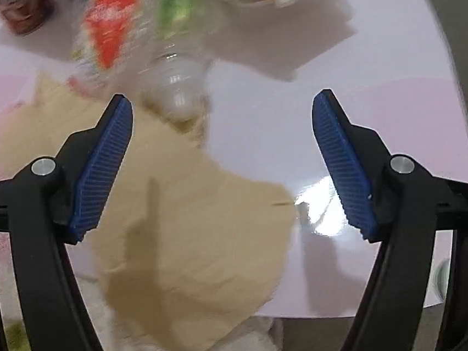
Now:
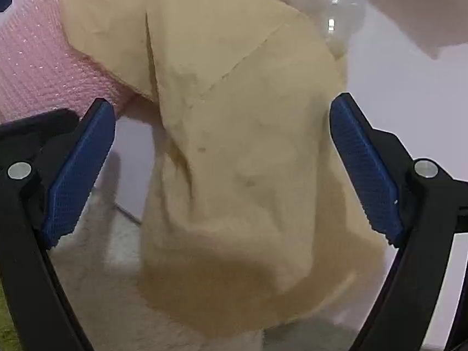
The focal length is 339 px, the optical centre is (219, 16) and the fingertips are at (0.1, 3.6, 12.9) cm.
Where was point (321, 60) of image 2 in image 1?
[168, 136]
